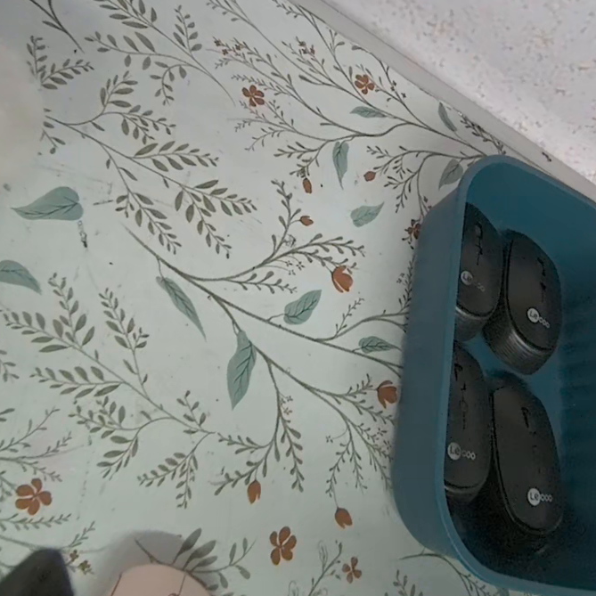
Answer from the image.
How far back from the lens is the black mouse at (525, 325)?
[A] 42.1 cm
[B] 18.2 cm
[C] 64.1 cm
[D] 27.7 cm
[A]
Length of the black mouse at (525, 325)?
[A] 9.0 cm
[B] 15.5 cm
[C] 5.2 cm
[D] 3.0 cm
[A]
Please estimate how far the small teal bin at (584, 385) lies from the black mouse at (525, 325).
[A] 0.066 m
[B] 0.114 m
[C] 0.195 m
[A]
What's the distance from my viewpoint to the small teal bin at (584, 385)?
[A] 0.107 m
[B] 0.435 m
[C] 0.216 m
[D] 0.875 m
[B]
